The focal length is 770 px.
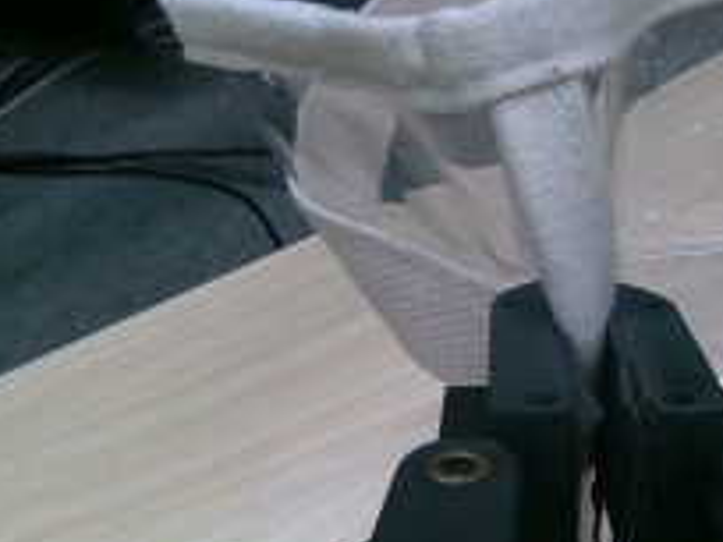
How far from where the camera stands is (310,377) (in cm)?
31.5

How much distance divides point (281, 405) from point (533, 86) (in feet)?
0.787

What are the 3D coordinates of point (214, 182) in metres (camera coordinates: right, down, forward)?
(-0.261, -0.161, 1.510)

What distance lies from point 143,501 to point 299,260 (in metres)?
0.122

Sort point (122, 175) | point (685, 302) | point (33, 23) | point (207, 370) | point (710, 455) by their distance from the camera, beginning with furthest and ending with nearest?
point (33, 23) > point (122, 175) > point (207, 370) > point (685, 302) > point (710, 455)

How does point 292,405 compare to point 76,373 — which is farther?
point 76,373

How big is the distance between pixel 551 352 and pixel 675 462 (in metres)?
0.020

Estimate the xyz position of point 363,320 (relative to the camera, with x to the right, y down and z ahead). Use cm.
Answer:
(0.2, 2.1, 32.8)

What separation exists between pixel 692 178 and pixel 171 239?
3.981 feet

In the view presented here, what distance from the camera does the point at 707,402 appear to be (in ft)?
0.244

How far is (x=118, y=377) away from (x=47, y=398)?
3.0cm

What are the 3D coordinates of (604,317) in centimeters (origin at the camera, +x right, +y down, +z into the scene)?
(3.1, 0.6, 9.6)

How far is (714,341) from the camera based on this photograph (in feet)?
0.887

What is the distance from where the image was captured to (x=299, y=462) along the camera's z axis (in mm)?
290

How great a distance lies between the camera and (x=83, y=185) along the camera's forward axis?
1.615m

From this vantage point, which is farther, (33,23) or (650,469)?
(33,23)

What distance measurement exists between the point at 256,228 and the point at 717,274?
1.164 meters

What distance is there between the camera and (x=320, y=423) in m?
0.298

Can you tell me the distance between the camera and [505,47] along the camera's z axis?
8.5cm

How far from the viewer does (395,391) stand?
29.8cm

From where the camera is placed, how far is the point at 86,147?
1.695 meters

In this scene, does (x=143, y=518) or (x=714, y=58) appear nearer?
(x=143, y=518)

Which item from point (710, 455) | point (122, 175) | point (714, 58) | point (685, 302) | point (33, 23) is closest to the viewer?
point (710, 455)
